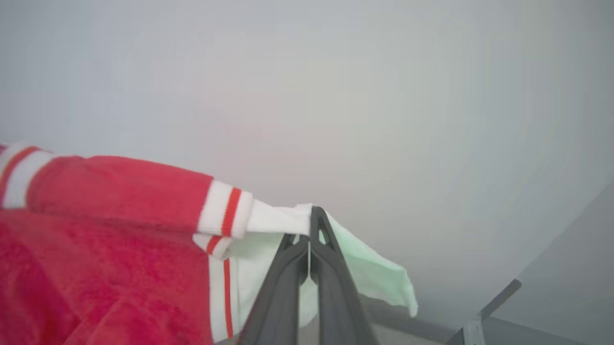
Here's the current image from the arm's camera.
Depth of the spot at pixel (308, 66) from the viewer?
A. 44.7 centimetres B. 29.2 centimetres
B
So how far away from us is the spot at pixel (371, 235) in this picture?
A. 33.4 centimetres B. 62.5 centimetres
A
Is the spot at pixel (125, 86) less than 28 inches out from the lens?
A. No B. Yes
B
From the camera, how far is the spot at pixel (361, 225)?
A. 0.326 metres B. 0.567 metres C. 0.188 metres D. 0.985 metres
A
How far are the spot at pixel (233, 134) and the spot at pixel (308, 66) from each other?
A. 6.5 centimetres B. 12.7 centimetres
B
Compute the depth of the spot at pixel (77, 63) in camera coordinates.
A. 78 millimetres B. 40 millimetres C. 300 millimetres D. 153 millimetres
C
